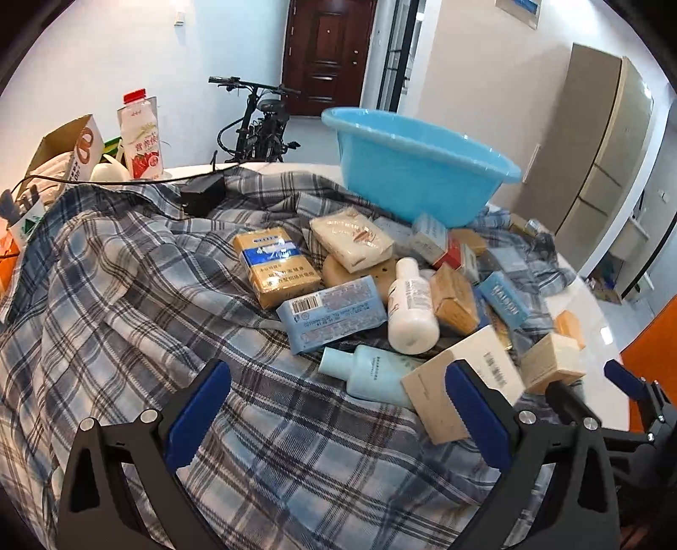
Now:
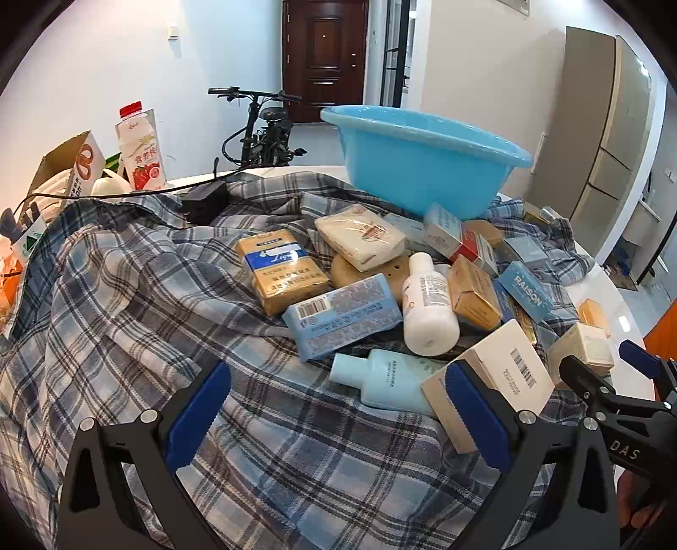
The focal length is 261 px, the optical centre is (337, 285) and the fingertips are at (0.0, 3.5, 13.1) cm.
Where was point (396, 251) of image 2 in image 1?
[385, 255]
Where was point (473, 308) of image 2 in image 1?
[452, 313]
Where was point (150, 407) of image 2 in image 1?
[147, 394]
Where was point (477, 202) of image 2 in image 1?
[465, 211]
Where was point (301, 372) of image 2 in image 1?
[292, 364]
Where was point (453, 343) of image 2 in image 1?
[433, 343]
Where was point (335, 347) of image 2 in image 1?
[324, 342]
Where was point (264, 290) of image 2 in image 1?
[261, 285]
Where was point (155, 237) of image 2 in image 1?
[154, 227]
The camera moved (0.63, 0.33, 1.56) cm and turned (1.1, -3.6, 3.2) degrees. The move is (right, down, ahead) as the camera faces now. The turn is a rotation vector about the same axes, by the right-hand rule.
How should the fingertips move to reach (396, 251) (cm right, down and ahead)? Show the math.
Match in image 1: (385, 255)
Lens distortion: small
Corrected for the turn = (385, 255) rotated by (-1.1, 3.6, -3.2) degrees = (400, 257)
Parallax in y = 257 - 251 = 6 px, too small to triangulate
Depth: about 22.4 cm
Right of the camera: about 5.2 cm
Down from the camera: about -3.0 cm
From the fingertips = (right, down, depth) - fingertips = (5.2, -3.0, 22.4) - (0.0, 3.5, 13.1) = (5.2, -6.5, 9.3) cm
Between the fingers? no
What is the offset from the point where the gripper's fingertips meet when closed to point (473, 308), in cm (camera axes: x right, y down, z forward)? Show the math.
Match in image 1: (452, 313)
Lens distortion: too large to triangulate
Depth: about 15.7 cm
Right of the camera: about 9.1 cm
Down from the camera: about 1.5 cm
From the fingertips = (right, down, depth) - fingertips = (9.1, 1.5, 15.7) - (0.0, 3.5, 13.1) = (9.1, -2.0, 2.6) cm
Between the fingers? no
